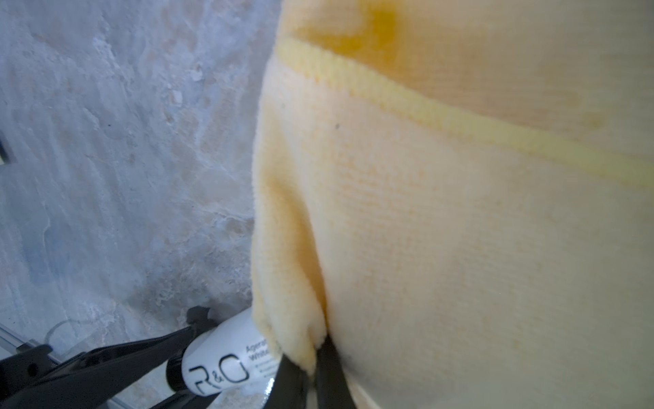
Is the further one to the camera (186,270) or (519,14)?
(186,270)

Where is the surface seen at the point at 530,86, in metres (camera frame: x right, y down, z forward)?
(0.060, -0.031, 0.064)

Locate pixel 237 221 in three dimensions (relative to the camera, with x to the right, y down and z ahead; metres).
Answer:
(-0.042, 0.008, 0.121)

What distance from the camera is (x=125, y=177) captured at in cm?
14.5

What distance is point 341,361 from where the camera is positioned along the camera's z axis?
81 millimetres

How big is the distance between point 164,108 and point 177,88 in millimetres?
14

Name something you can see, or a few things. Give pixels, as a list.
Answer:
- yellow cloth [461, 213]

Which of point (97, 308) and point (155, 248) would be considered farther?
point (97, 308)

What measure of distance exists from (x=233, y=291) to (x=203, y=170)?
0.068m

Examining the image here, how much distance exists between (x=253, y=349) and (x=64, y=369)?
0.319ft

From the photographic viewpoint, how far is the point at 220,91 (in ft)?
0.338

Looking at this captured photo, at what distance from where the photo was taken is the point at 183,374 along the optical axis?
0.403 feet

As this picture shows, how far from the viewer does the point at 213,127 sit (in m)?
0.110

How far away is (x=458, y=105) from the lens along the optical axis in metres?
0.064

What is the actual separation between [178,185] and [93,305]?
0.194m

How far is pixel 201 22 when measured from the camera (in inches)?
3.81

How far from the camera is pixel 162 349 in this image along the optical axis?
125 mm

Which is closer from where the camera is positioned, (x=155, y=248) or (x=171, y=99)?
(x=171, y=99)
